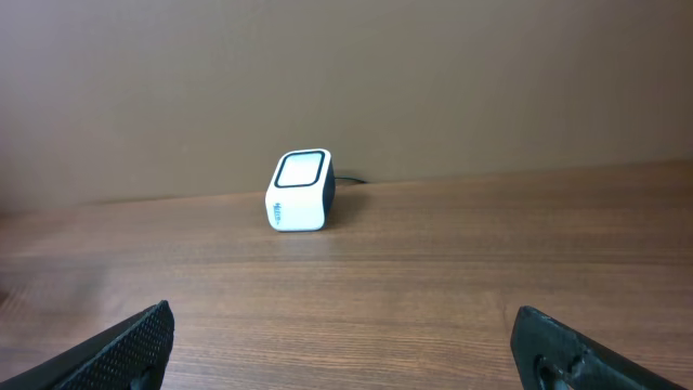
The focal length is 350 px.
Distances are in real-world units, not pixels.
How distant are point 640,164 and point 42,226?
110.8 cm

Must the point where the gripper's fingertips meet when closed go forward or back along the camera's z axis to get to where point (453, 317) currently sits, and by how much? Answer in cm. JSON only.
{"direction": "forward", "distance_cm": 23.5}

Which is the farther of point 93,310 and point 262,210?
point 262,210

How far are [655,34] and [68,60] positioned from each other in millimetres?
939

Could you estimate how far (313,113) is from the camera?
0.602 m

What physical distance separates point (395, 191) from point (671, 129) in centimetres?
41.3

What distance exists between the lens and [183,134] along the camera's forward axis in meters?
0.669

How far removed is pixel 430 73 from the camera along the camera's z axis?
53.8 cm

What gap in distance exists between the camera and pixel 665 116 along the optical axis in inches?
19.90

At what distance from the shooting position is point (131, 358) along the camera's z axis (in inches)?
3.04

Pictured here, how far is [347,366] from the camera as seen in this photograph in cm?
30.1

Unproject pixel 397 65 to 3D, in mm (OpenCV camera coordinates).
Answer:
(85, -198, 541)

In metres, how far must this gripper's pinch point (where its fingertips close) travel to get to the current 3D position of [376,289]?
0.298

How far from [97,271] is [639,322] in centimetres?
65.5

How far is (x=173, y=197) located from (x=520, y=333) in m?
0.769

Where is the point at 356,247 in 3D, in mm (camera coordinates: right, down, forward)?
(18, 70, 463)

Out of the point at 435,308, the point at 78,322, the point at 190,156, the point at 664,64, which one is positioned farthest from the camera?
the point at 190,156

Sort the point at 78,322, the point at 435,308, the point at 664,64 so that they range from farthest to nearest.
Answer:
the point at 664,64 → the point at 78,322 → the point at 435,308

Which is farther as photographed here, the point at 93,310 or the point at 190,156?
the point at 190,156

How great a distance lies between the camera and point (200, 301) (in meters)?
0.416

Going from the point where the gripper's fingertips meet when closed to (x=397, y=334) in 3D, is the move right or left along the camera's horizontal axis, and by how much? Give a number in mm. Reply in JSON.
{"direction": "right", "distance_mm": 51}

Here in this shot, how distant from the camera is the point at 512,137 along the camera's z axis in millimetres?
558

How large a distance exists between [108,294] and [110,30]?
0.446 meters

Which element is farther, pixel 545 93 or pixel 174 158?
pixel 174 158

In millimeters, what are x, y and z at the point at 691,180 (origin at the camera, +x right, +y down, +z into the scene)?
(475, -19, 476)

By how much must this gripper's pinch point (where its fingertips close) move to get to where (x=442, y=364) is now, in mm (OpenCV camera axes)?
(82, 105, 192)

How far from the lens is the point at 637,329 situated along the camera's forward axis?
11.22 inches
